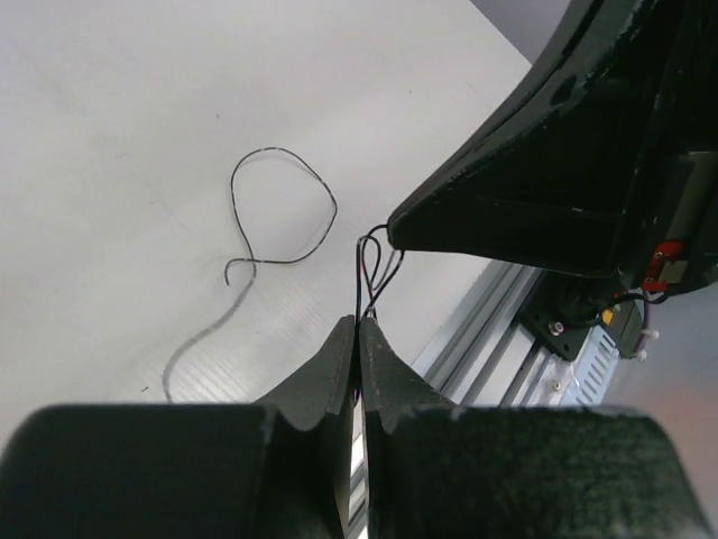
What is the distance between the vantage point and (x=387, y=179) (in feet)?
1.358

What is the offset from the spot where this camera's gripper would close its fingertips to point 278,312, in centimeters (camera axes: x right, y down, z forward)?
(-5.9, 0.9, 17.5)

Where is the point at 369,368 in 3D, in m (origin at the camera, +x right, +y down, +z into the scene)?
(0.002, 0.020, 0.097)

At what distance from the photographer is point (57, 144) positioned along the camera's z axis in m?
0.306

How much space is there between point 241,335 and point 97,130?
18.5 centimetres

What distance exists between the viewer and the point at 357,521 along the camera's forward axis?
11.0 cm

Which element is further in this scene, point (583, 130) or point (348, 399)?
point (583, 130)

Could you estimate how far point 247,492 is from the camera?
3.0cm

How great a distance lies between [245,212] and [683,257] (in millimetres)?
286

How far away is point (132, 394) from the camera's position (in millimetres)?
268

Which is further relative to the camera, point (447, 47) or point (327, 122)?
point (447, 47)

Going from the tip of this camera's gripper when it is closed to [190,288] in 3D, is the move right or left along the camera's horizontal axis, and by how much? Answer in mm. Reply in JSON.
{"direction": "left", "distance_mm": 117}

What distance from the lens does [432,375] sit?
36.0 cm

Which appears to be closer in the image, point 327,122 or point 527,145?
point 527,145

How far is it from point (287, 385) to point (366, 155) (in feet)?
1.158

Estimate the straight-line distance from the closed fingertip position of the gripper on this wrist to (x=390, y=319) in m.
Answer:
0.215

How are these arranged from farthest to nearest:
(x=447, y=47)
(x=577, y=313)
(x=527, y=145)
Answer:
(x=447, y=47) > (x=577, y=313) > (x=527, y=145)

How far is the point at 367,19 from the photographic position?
0.489m

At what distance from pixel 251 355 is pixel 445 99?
1.175ft

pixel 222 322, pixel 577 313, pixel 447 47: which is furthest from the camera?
pixel 447 47

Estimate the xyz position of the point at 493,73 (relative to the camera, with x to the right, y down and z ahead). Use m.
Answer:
(0.165, -0.254, 0.548)

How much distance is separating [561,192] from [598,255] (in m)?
0.028

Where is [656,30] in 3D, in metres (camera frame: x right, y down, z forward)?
(0.073, -0.061, 0.108)

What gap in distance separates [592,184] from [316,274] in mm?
237

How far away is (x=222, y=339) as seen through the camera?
30.1cm

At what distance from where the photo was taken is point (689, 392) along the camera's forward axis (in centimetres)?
47.7

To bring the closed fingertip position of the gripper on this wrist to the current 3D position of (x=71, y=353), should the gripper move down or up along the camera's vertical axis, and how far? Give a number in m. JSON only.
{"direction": "down", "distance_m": 0.029}
